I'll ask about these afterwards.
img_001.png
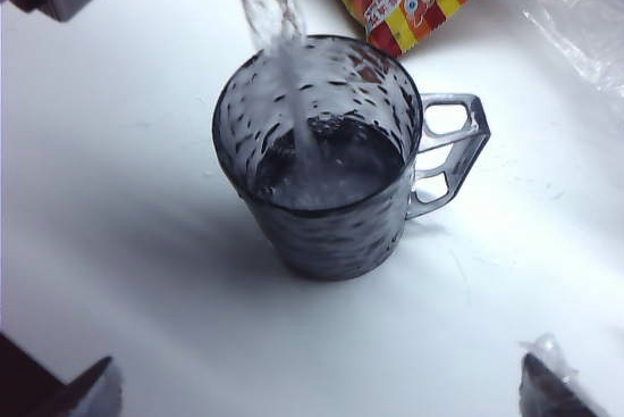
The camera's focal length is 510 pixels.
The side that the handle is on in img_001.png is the right.
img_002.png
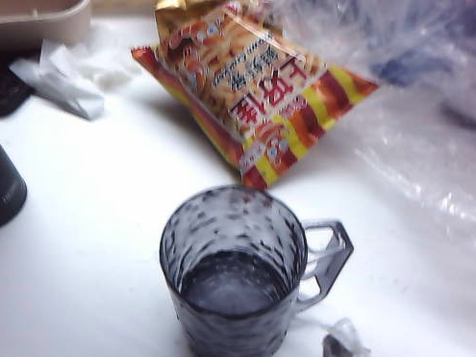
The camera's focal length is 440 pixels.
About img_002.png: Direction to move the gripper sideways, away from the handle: left.
